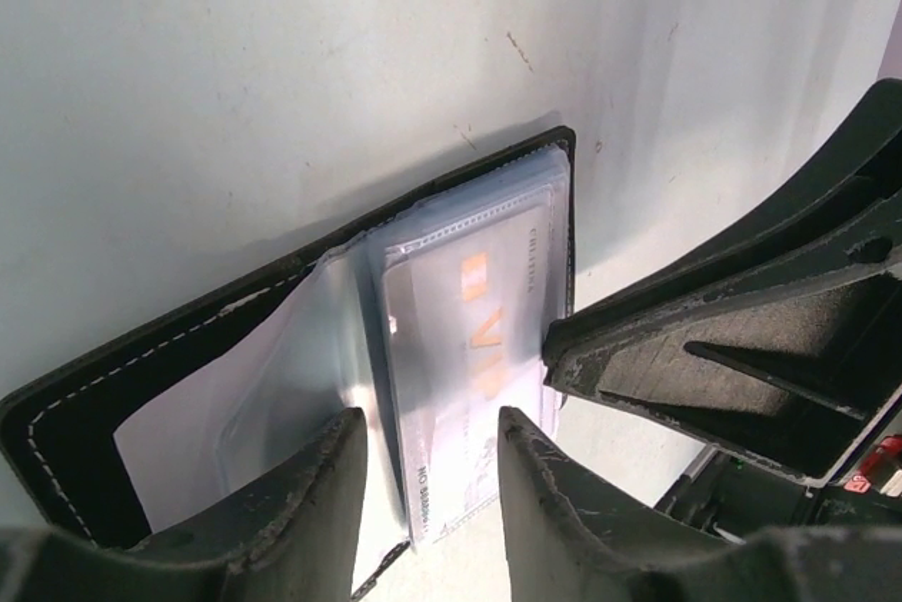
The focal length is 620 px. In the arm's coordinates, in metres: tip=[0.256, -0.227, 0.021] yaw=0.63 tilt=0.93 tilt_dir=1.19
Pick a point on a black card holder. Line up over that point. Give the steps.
Black card holder: at (55, 421)
Spot straight below the gripper: (413, 412)
Offset right in the image ≈ -0.072 m
Offset up in the image ≈ 0.028 m
Image right, in the arm's axes = (cos(yaw), sin(yaw)) = (cos(0.63), sin(0.63)) = (0.808, 0.589)
Image up, in the arm's axes = (-sin(yaw), cos(yaw)) = (-0.589, 0.808)
Move = offset right * image right + offset up * image up = -0.072 * (0.808, 0.589) + 0.028 * (-0.589, 0.808) = (-0.075, -0.020) m
Goal = tip + move = (0.256, -0.227) + (-0.075, -0.020) = (0.181, -0.247) m
Length of the move = sqrt((-0.075)^2 + (-0.020)^2) = 0.078 m
Lined up to begin with (within 0.02 m)? 0.078 >= 0.02, so no
